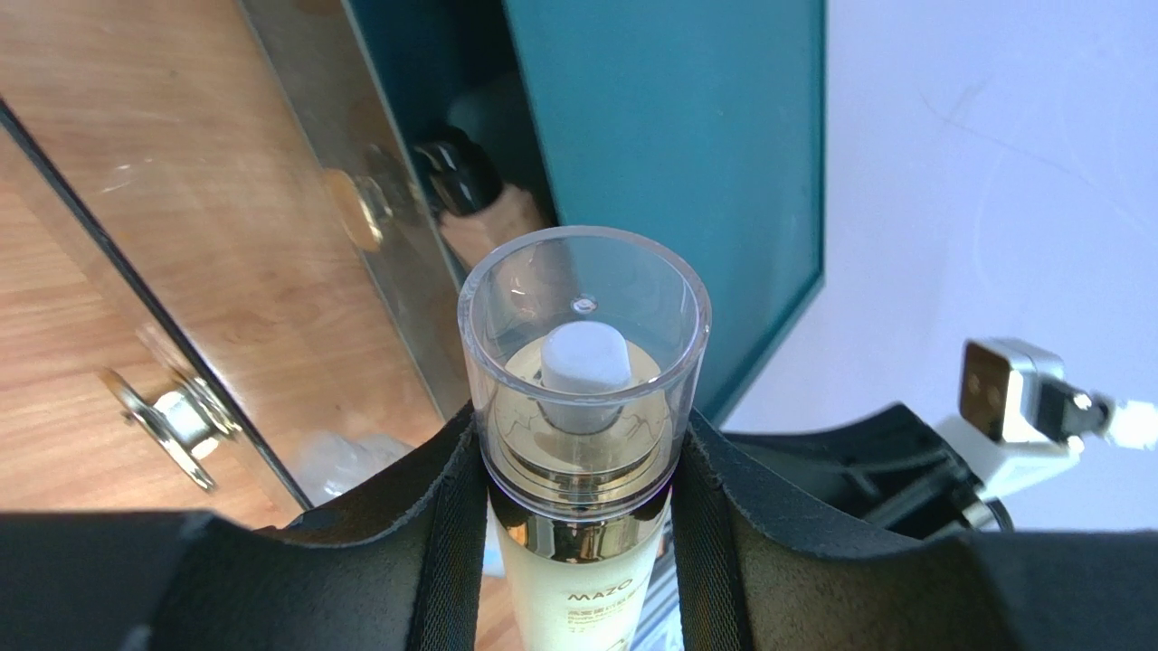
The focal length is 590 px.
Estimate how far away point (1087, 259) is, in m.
0.452
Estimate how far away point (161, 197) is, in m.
0.238
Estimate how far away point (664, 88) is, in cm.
22.2
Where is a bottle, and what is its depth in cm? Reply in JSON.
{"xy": [584, 339], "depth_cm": 10.7}
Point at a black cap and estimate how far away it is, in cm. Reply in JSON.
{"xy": [479, 197], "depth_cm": 23.2}
